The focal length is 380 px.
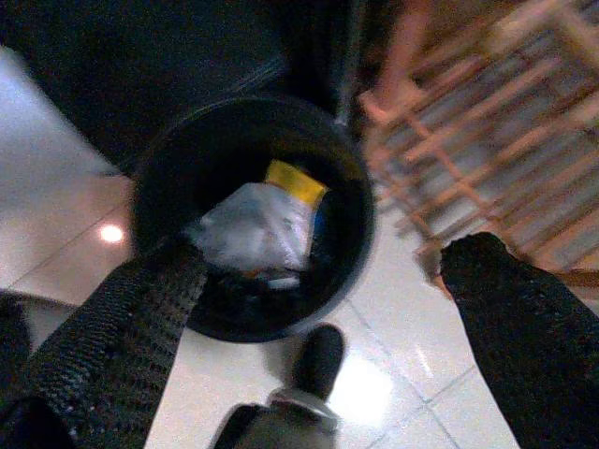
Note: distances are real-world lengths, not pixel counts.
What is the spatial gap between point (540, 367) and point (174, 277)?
7.4 cm

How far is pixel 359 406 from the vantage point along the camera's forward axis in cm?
59.0

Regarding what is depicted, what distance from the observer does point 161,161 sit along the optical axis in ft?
1.40

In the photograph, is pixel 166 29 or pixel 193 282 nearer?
pixel 193 282

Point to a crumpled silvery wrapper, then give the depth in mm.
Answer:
[251,229], 505 mm

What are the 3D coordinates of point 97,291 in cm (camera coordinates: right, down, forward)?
(-3.9, 1.4, 7.2)

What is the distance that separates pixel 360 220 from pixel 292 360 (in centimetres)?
29.5

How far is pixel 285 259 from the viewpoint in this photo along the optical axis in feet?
1.65

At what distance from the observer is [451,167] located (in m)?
0.58

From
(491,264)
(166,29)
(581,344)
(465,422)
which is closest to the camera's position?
(581,344)

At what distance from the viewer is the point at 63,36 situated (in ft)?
1.37

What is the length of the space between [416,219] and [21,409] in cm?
59.1

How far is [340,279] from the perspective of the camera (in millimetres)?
414

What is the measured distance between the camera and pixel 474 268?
0.09 metres

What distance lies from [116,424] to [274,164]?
17.92 inches

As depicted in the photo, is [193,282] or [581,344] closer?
[581,344]

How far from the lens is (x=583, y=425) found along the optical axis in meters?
0.06

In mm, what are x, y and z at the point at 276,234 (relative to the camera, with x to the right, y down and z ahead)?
(-31, 19, 502)
